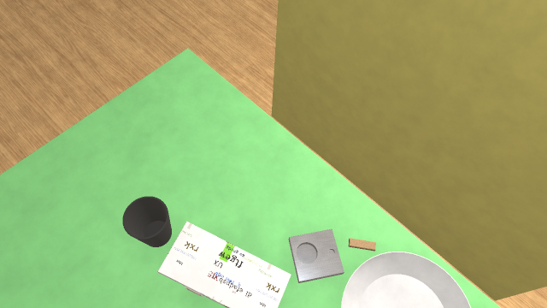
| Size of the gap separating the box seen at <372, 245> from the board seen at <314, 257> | 1 inch |
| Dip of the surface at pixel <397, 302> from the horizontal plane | 0 deg |
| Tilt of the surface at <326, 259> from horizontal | 1 deg |
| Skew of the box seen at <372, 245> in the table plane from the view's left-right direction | 9 deg |
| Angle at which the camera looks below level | 61 deg |
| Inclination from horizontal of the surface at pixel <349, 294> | 38 deg |
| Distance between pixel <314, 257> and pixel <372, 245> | 4 inches |
